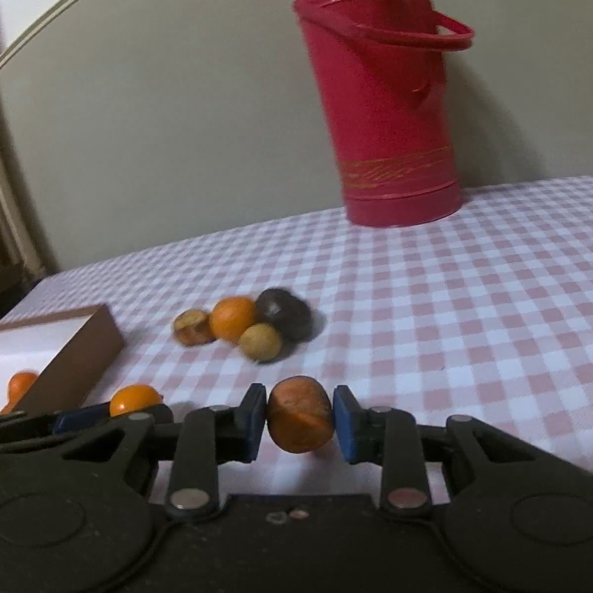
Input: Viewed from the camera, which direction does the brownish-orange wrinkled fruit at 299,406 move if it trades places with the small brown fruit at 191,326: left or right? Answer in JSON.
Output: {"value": "left"}
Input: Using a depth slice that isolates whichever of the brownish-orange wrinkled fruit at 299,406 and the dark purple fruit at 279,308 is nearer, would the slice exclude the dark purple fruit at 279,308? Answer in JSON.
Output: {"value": "yes"}
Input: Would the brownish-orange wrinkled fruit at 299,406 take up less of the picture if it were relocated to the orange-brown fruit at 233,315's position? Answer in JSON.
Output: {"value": "yes"}
